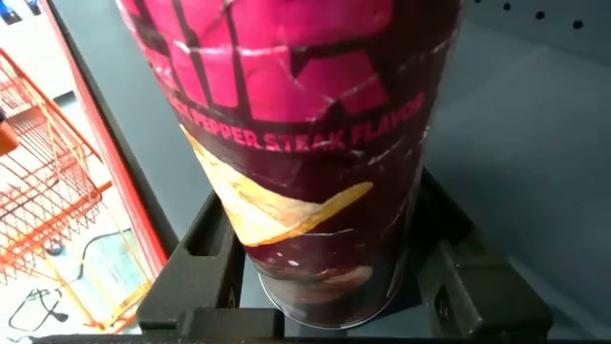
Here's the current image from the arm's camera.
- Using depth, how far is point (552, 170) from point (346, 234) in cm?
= 18.3
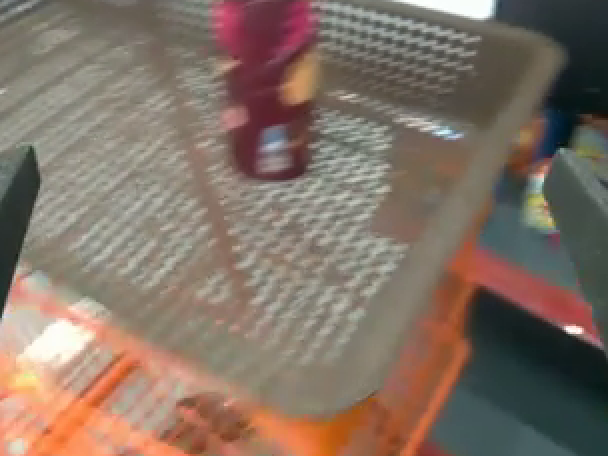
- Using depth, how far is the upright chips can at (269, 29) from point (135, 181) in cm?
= 17.4
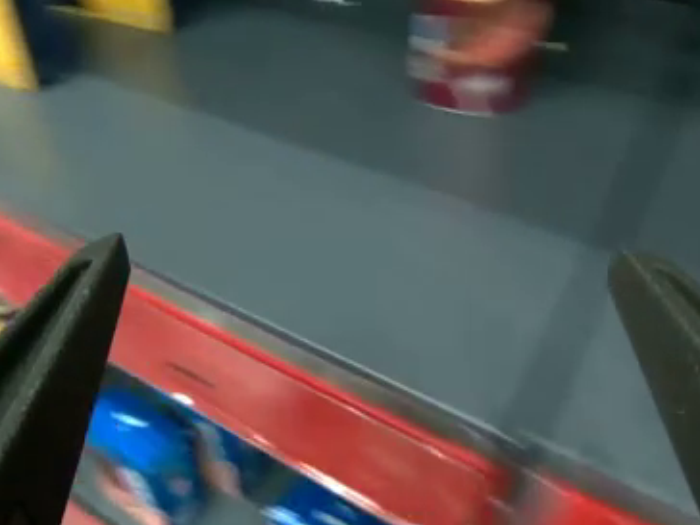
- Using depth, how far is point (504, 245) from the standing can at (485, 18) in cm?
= 14.4
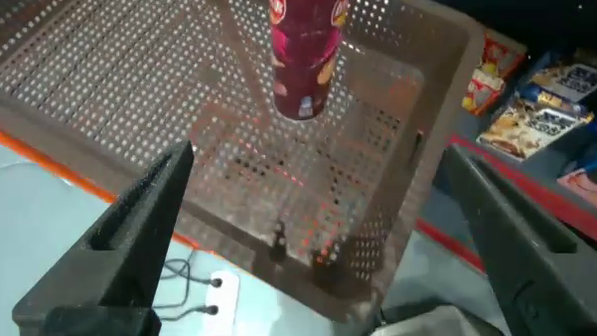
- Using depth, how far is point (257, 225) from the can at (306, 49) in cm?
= 19.7
